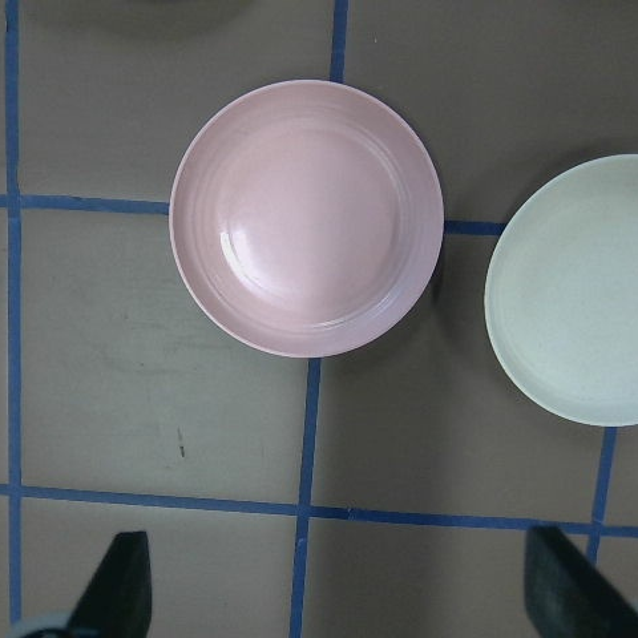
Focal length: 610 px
40 centimeters: is the pink plate wider than that? Reply YES or NO.

NO.

How far is the pink plate from where the picture was taken? Give it in cm. Leave out the unit.

47.6

